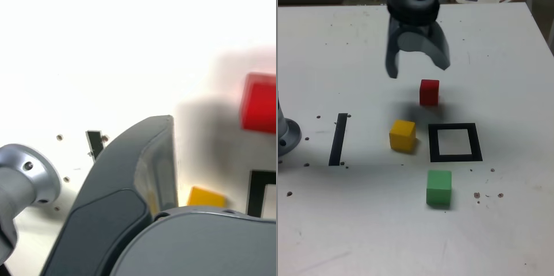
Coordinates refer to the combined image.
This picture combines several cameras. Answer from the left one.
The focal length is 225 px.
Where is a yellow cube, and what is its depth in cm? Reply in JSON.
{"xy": [206, 198], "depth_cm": 26.5}
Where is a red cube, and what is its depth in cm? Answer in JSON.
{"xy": [274, 104], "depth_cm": 16.8}
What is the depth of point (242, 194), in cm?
26.0
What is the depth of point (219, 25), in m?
0.190
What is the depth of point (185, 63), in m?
0.210
